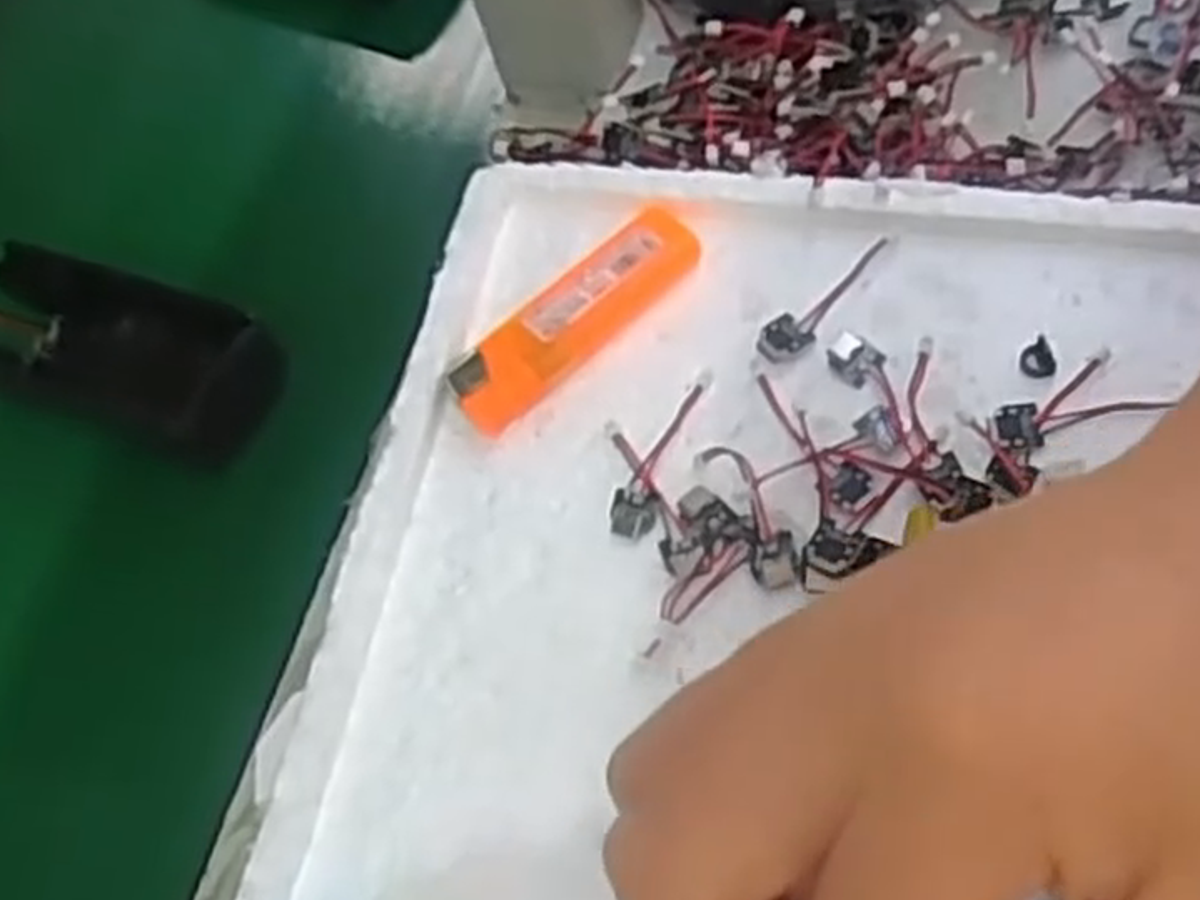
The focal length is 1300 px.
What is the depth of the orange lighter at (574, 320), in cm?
36.2
